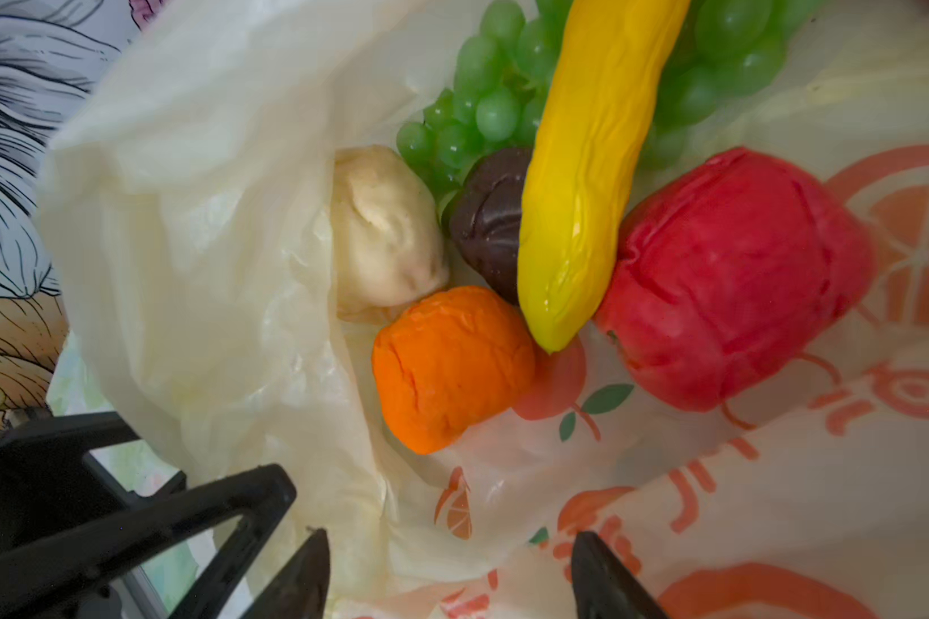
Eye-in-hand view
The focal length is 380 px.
- Using camera axes x right, y up, z backward, what displacement in m would take the gripper's fingertips to the banana?
= (0.040, 0.092, -0.008)
- What is the position of the red apple in m, measured from the camera along the axes x right, y up, z backward?
= (0.073, 0.015, -0.097)
